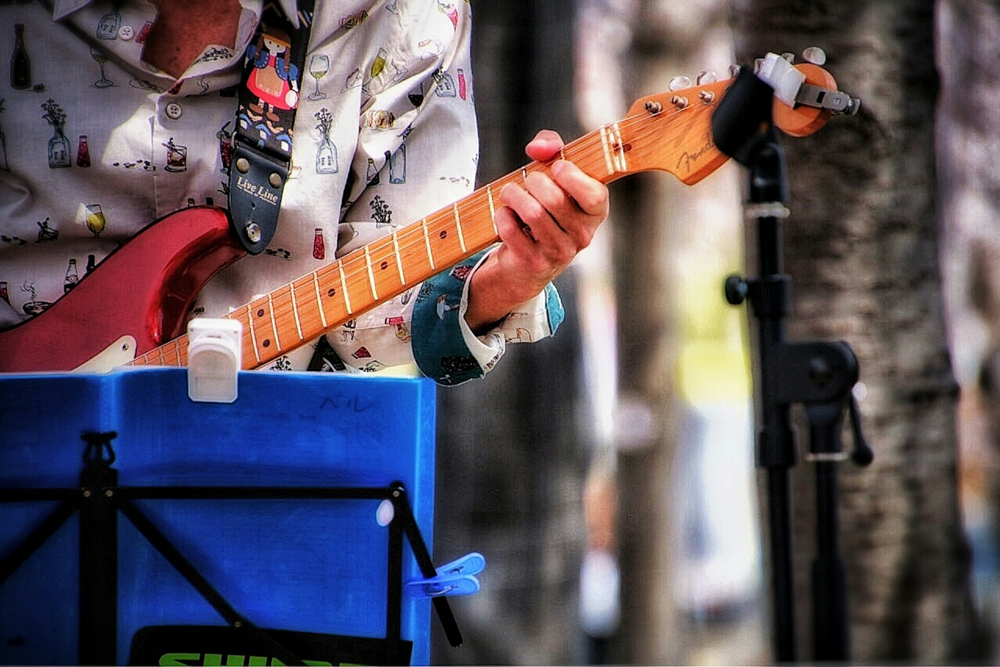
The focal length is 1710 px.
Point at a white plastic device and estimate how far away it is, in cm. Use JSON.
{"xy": [214, 359], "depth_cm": 117.0}
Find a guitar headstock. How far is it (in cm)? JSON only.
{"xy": [690, 125], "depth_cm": 139.8}
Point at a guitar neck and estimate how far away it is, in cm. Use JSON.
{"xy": [449, 237], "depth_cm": 146.6}
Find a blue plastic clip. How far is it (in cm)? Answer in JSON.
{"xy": [450, 579], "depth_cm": 118.2}
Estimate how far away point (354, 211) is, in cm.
155.3
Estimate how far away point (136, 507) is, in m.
1.164
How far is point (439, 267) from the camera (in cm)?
146.7
